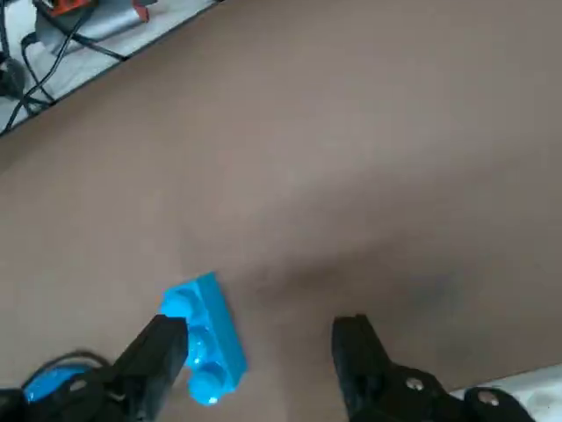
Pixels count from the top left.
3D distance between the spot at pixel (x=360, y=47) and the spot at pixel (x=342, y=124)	2.5 inches
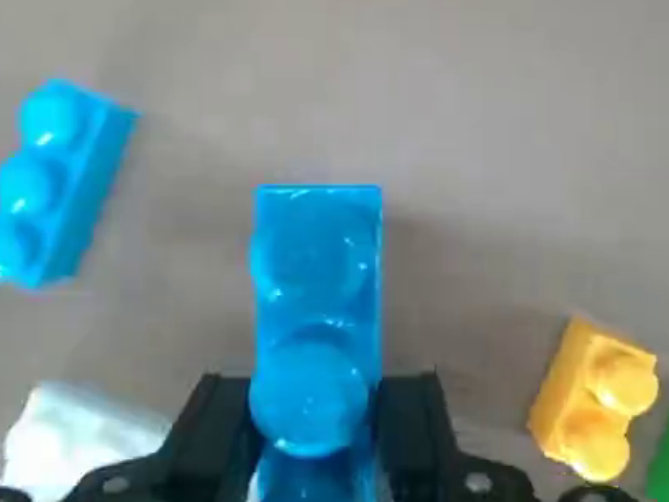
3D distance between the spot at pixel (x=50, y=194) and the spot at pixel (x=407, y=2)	7.7 inches
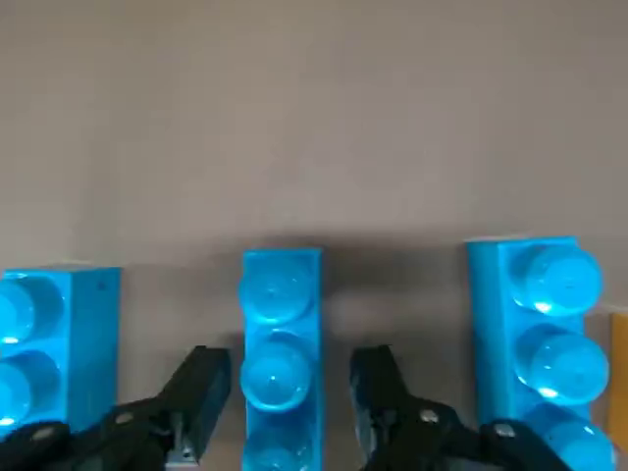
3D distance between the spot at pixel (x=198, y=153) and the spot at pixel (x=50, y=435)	5.6 inches
